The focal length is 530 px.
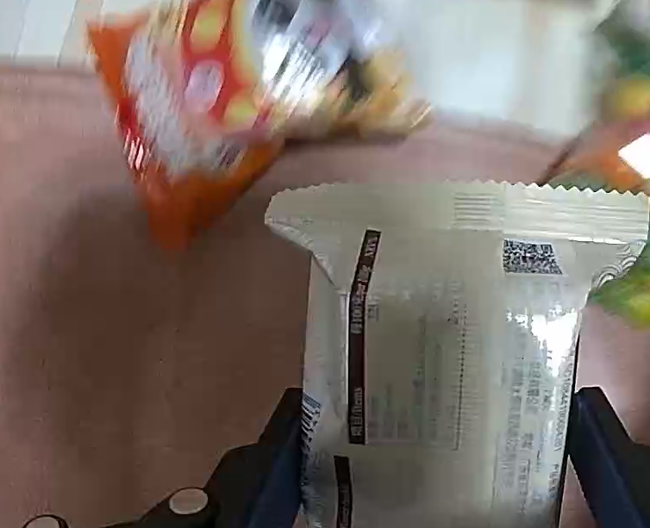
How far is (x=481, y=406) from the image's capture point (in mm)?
86

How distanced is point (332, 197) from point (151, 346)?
0.093 m

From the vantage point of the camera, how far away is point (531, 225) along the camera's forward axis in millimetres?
89

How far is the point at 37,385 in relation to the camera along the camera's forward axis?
16.6 cm

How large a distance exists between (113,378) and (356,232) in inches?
4.37

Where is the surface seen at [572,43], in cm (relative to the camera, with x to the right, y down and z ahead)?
(7.2, -6.8, 13.8)

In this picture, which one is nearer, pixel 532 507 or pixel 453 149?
pixel 532 507

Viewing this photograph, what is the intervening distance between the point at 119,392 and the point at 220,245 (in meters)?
0.060

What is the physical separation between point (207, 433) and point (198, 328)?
3.4 centimetres

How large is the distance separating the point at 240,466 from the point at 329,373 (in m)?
0.024

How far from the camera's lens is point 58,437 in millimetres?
166

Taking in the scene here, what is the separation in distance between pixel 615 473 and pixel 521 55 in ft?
0.394

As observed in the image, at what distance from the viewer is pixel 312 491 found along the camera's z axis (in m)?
0.095

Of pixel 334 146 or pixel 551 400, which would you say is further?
pixel 334 146

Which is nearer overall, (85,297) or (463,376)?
(463,376)

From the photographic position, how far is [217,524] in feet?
0.246

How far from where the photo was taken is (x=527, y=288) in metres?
0.087

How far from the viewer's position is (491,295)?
0.287ft

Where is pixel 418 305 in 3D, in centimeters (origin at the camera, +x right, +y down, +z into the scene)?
(1.6, 0.7, 9.0)

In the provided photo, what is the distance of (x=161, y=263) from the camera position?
0.162 meters

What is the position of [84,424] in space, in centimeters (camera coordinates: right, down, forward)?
(-8.6, 5.4, 16.5)
